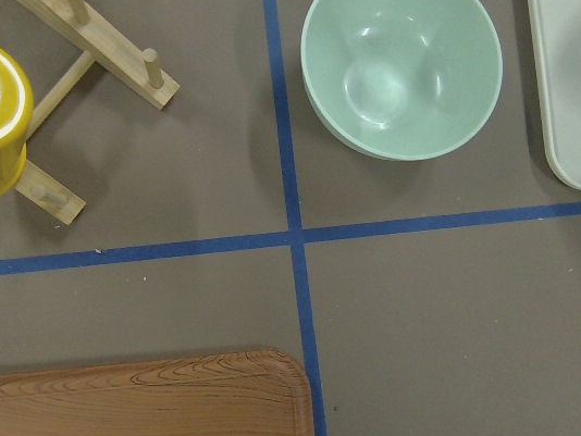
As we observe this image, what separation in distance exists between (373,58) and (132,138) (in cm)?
18.0

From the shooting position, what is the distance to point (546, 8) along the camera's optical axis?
406mm

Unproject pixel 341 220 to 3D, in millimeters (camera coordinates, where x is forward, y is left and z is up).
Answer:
(368, -37, -2)

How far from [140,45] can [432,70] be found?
207mm

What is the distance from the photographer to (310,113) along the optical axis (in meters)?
0.37

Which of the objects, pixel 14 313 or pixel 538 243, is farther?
pixel 538 243

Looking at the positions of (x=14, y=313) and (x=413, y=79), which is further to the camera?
(x=413, y=79)

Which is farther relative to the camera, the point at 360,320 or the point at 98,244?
the point at 360,320

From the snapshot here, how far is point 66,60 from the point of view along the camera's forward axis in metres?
0.35

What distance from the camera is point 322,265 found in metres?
0.36

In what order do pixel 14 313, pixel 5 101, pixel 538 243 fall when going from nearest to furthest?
pixel 5 101 < pixel 14 313 < pixel 538 243

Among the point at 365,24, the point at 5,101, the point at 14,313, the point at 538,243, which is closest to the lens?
the point at 5,101

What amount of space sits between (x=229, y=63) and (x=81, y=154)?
0.12 m

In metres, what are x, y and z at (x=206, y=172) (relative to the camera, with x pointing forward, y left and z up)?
(0.356, 0.060, 0.032)

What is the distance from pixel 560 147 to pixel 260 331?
26.9 cm

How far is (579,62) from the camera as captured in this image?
406 mm

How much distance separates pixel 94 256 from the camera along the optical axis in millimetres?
339

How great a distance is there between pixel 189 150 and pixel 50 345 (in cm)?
16.1

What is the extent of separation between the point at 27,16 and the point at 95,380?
0.25 m

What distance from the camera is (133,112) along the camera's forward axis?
1.156 feet

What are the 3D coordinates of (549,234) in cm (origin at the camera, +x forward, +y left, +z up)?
(39.2, -19.9, -1.3)

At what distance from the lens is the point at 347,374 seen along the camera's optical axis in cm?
35.7

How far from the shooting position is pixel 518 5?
406 mm
